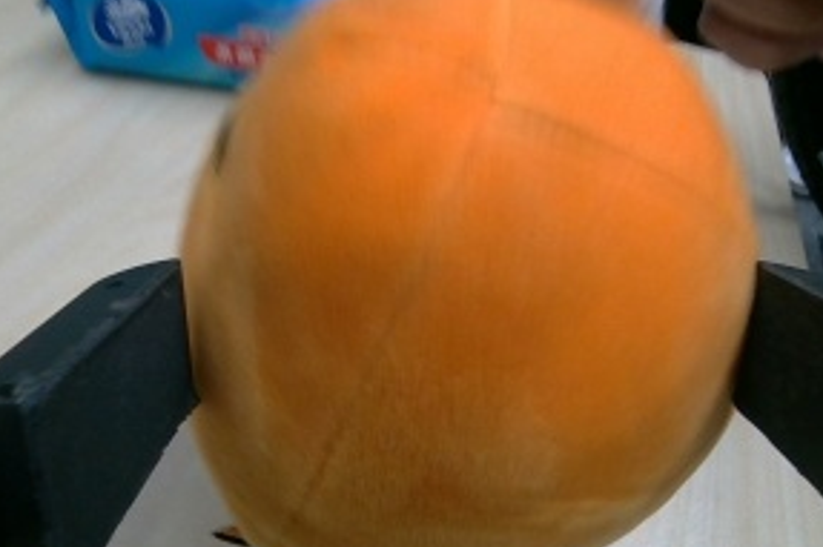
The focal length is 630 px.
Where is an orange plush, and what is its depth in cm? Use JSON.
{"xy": [468, 239], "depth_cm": 6.6}
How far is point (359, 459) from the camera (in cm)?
7.4
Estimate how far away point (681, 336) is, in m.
0.078
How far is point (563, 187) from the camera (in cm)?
6.8
